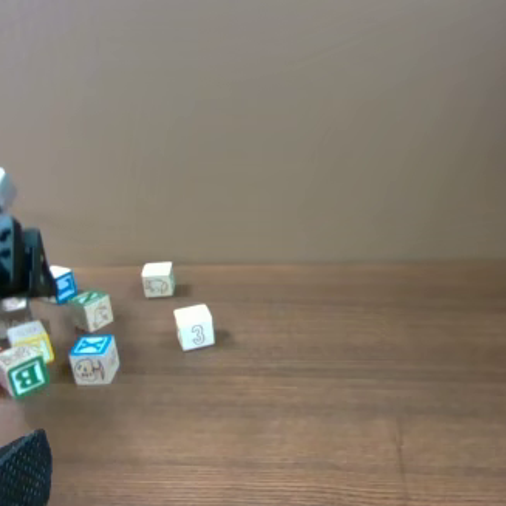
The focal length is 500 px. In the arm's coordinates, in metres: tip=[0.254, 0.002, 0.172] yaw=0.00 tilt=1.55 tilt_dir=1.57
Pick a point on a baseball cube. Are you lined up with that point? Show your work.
Baseball cube: at (96, 350)
Going straight down, the gripper lands: below the picture
Gap right in the picture ≈ -0.165 m
Gap up in the picture ≈ 0.274 m
Picture right, in the arm's axes = (cos(yaw), sin(yaw)) = (cos(0.00), sin(0.00)) = (1.000, 0.000)
Picture up, in the arm's axes = (-sin(yaw), cos(yaw)) = (0.000, 1.000)
Move = gap right × picture right + gap up × picture up = -0.165 × (1.000, 0.000) + 0.274 × (0.000, 1.000) = (-0.165, 0.274) m
New position = tip + move = (0.254, 0.002) + (-0.165, 0.274) = (0.089, 0.276) m
Length of the move = √((-0.165)² + 0.274²) = 0.320 m
Lined up (within 0.02 m)? 0.320 ≥ 0.02, so no
